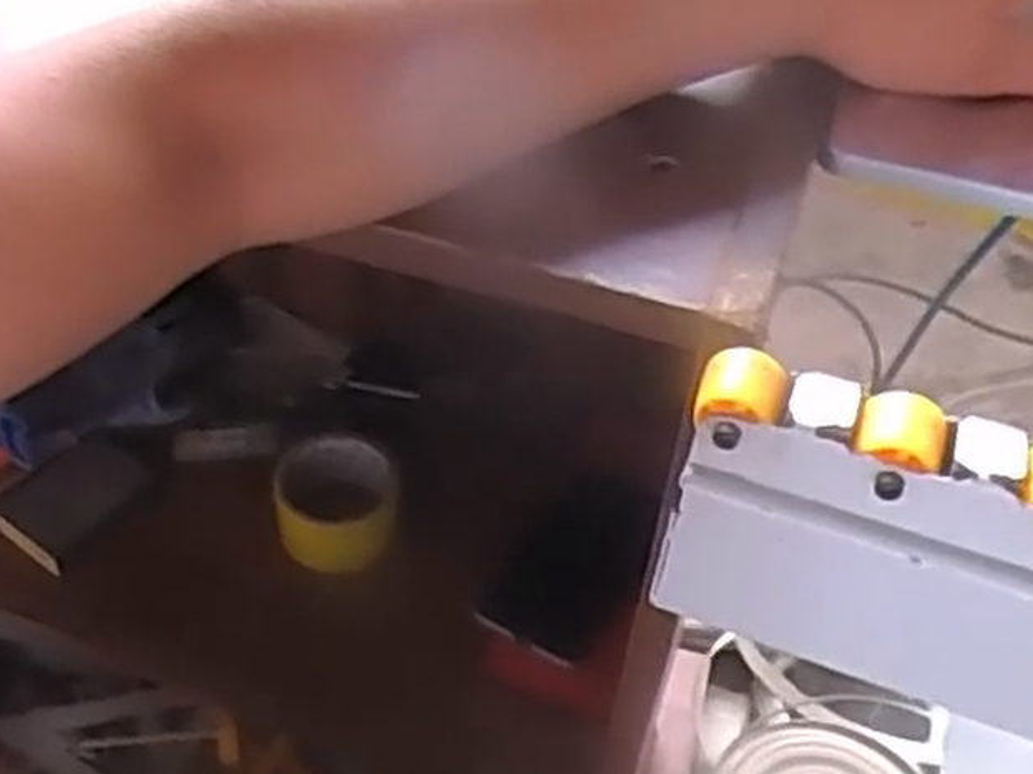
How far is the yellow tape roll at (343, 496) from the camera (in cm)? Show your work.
Opposite edges: (335, 434), (335, 575)
True size ≈ 10.1 cm
Size in the image = 575 − 434 = 141 px
Focal length ≈ 1200 px
Depth = focal length × true size ÷ size in the image = 1200 × 10.1 ÷ 141 = 86.0 cm
